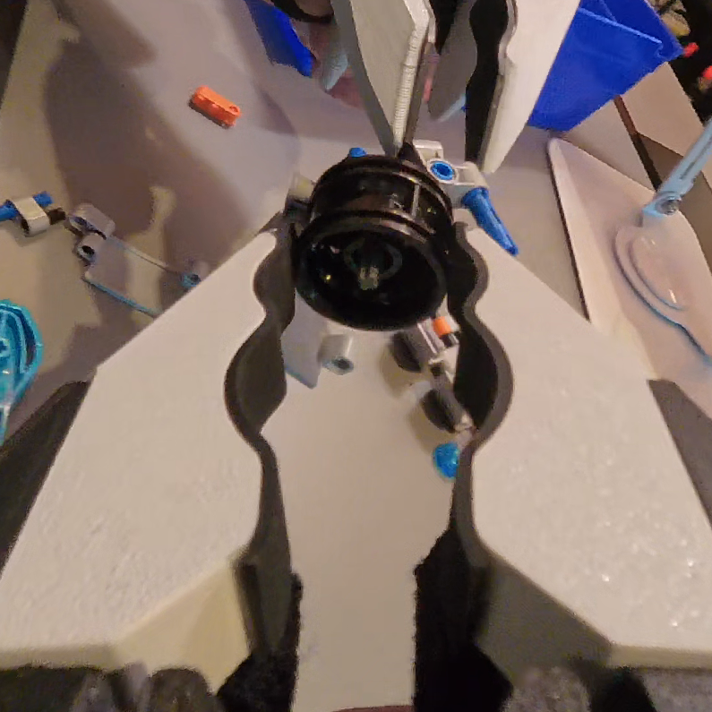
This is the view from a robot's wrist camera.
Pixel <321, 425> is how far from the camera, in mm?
295
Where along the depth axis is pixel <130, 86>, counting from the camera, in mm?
328
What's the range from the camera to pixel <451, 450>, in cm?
31.8
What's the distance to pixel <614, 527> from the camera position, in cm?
7.5
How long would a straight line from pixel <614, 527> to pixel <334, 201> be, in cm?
8.5
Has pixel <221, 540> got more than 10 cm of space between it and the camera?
no
